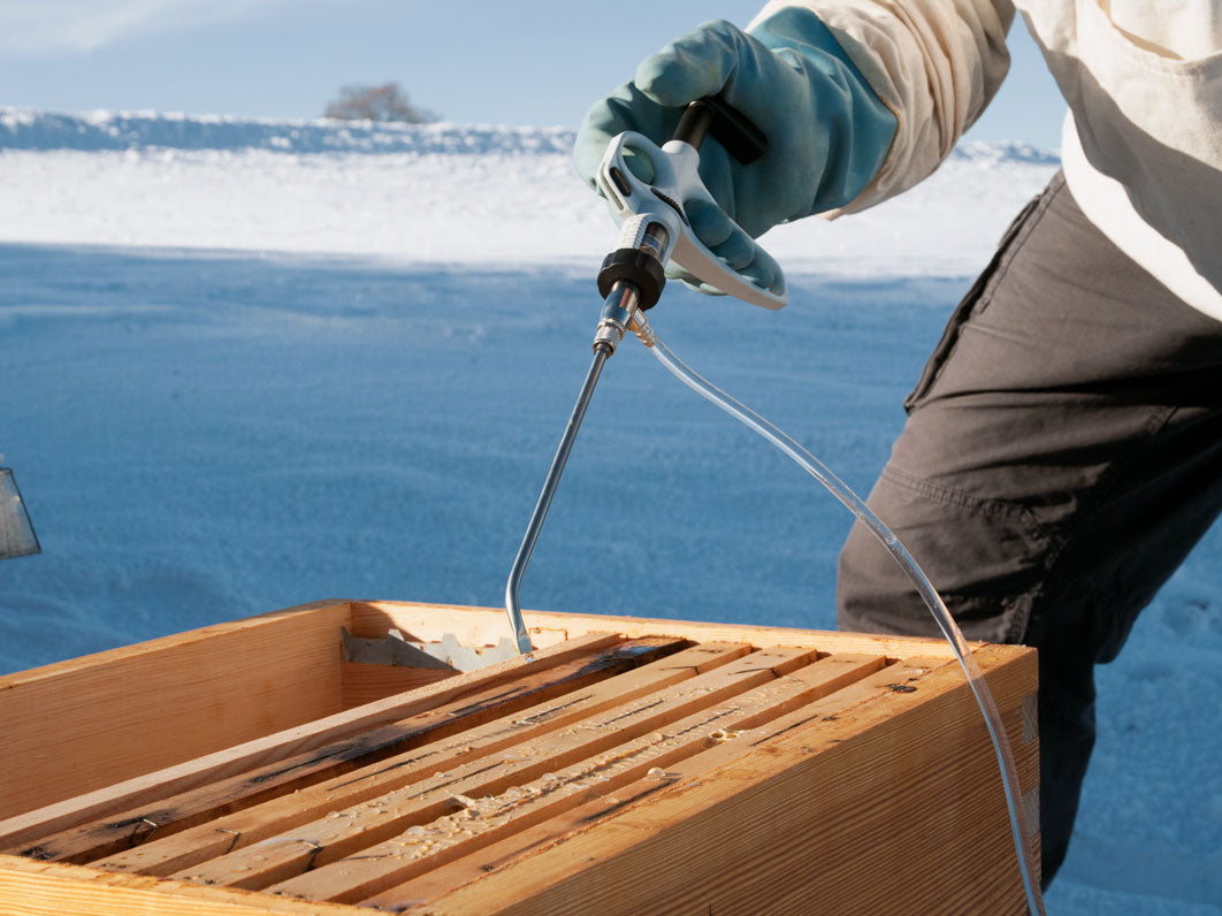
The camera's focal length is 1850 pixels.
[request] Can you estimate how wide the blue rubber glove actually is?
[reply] about 147 mm
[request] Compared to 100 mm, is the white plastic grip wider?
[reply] nope
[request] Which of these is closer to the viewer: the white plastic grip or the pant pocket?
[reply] the white plastic grip
